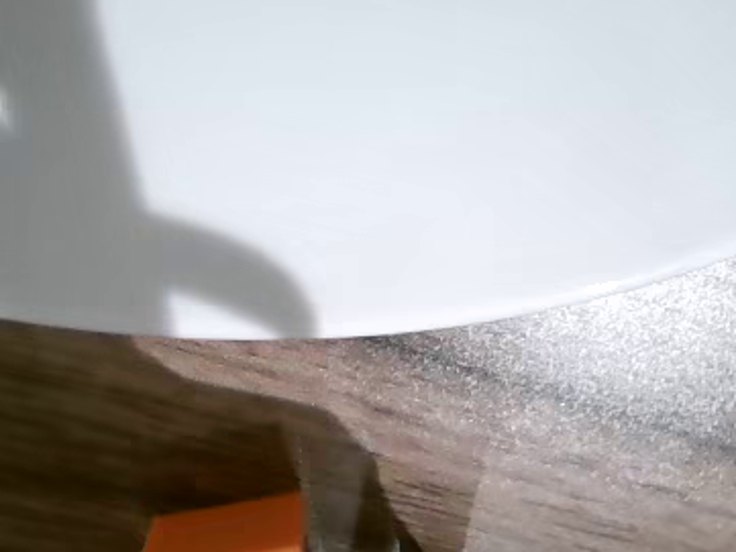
Question: Tell me how far into the scene the spot at x=78, y=47 sits, measured from the camera. Answer in inches. Digits only.
Answer: 2.7

Question: Is it the case that the plate at x=598, y=56 lies farther from the camera than the spot at x=663, y=377?
Answer: no

Question: Along the viewing direction, how far away is the spot at x=231, y=310 in inches? Digits only.
Answer: 2.6

Question: What depth does the camera see the spot at x=23, y=166 at in inches? Digits only.
Answer: 2.6

Question: Depth-wise, which is further back, the spot at x=96, y=508 or the spot at x=153, y=304?
Answer: spot at x=96, y=508

Question: Find the distance between the spot at x=200, y=60 and the camera. Answer in inches. Digits only.
Answer: 2.8

